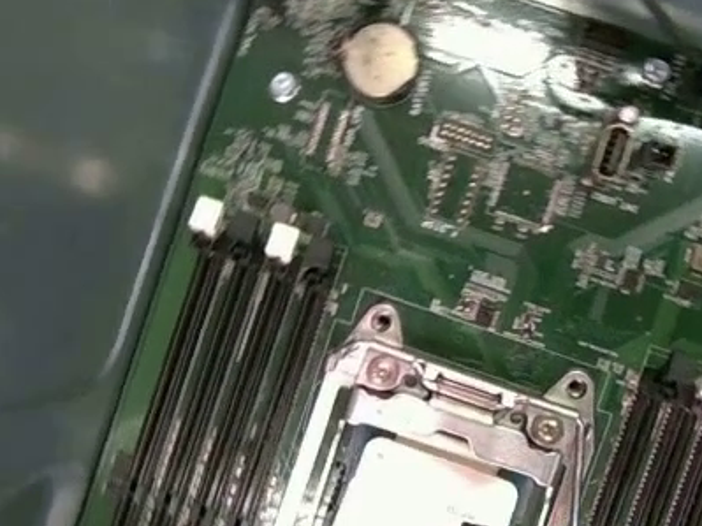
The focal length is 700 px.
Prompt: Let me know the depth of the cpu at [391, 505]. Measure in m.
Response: I'd estimate 0.182 meters.

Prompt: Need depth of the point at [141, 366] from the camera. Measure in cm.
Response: Its depth is about 19.9 centimeters.

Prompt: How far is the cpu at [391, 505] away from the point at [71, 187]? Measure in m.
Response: Straight line: 0.110 meters.

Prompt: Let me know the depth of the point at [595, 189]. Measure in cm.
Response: Roughly 18.5 centimeters.

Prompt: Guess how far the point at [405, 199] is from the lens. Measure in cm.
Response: Its depth is about 19.1 centimeters.

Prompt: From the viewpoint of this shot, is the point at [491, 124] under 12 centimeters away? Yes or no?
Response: No

